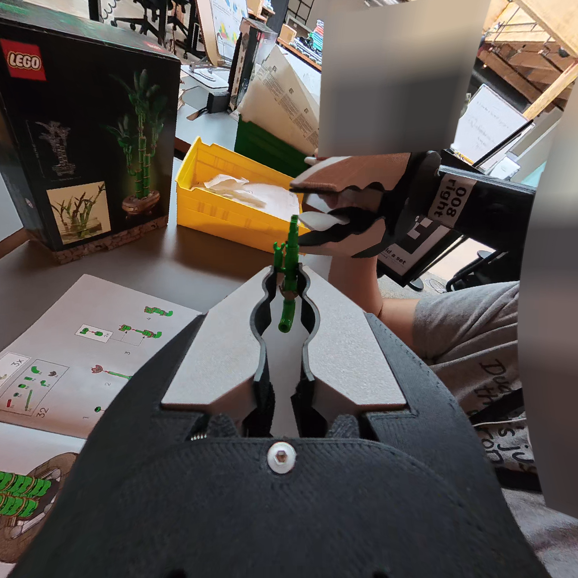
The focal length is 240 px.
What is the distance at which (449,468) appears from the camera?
0.170 ft

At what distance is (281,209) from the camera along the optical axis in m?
0.565

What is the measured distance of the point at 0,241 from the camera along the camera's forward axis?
0.334 metres

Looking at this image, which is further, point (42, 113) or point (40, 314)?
point (40, 314)

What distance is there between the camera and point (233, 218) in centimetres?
48.4

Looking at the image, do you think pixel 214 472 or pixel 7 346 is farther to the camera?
pixel 7 346

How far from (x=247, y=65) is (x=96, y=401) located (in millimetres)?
1119

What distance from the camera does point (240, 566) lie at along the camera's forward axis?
0.038 m

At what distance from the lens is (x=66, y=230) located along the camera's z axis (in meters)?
0.324

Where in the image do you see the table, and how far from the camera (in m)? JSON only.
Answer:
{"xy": [150, 265], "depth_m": 0.412}

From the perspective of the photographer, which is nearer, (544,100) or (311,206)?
(311,206)

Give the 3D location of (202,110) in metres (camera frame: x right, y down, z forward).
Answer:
(-0.303, -0.625, 0.847)

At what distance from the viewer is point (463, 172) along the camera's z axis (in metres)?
0.207

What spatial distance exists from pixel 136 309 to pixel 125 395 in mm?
342

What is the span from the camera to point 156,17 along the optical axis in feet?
11.485

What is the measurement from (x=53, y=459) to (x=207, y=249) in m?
0.362

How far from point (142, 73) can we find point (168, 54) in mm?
47

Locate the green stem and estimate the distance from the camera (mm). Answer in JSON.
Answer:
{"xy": [289, 281], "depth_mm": 144}

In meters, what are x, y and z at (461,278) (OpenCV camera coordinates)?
(1.334, -0.085, 1.874)
